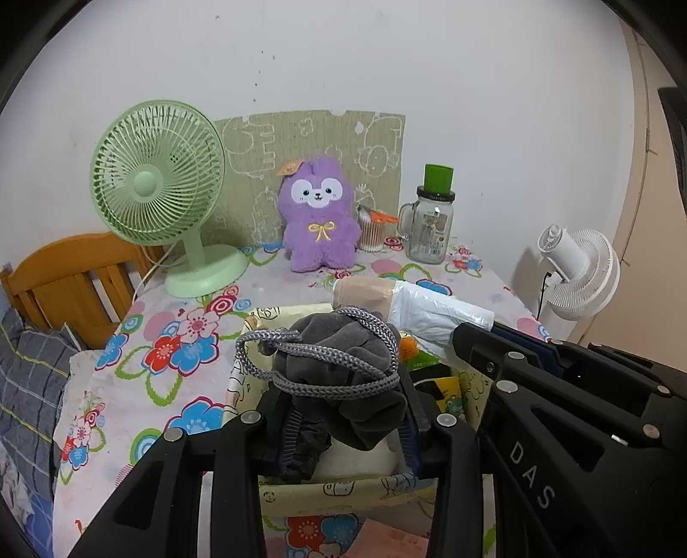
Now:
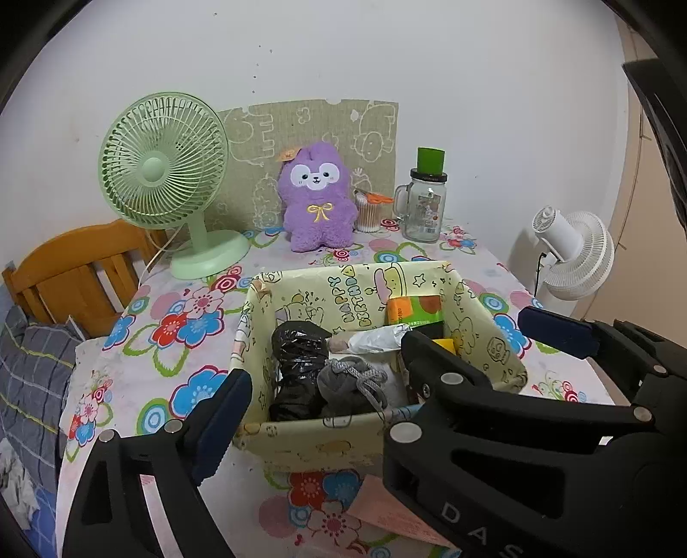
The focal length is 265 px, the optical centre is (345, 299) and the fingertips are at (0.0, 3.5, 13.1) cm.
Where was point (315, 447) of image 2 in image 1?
[315, 509]
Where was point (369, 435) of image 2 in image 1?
[371, 498]
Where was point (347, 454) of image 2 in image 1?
[347, 509]
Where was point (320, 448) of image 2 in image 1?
[320, 509]
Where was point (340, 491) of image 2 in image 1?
[339, 534]
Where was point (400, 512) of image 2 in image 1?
[398, 555]
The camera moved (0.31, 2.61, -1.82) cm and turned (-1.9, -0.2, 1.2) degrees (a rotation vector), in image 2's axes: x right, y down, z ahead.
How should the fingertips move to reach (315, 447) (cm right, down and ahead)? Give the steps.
Same point in image 1: (315, 509)
Lens distortion: too large to triangulate
Depth ≈ 13.4 cm
Right of the camera ≈ -1.7 cm
Down from the camera ≈ 8.5 cm
From the fingertips = (right, down, depth) - fingertips = (-1.7, 8.5, 13.4) - (0.0, 3.5, 13.1) = (-1.7, 5.0, 0.3) cm
Between the fingers? no
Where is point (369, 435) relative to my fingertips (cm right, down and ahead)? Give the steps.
Same point in image 1: (371, 498)
Lens distortion: too large to triangulate
Depth ≈ 13.1 cm
Right of the camera ≈ 1.3 cm
Down from the camera ≈ 7.4 cm
From the fingertips = (right, down, depth) - fingertips = (1.3, 7.4, 13.1) - (0.0, 3.5, 13.1) = (1.3, 3.9, 0.0) cm
Between the fingers? no
